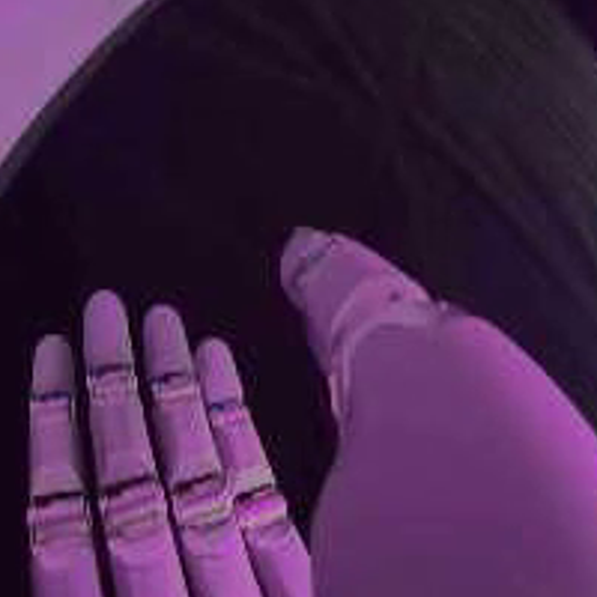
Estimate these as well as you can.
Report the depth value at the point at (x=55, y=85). 22.1 centimeters
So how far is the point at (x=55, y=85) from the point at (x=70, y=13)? 3.8 centimeters
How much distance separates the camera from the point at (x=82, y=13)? 21.2 centimeters
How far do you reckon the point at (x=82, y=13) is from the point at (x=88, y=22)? 1.1 centimeters
